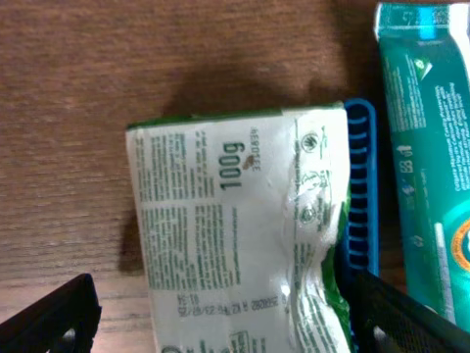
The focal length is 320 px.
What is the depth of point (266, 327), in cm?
7.5
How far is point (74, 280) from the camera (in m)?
0.086
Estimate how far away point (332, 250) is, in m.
0.078
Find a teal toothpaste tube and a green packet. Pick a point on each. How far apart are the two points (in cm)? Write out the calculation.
Teal toothpaste tube: pixel (423, 30), depth ≈ 9.1 cm
Green packet: pixel (242, 175), depth ≈ 7.5 cm
Offset across the image ≈ 6.8 cm
Depth offset = 9.1 − 7.5 = 1.6 cm
Distance = √(offset across the image² + depth offset²) = √(6.8² + 1.6²) = 7.0 cm
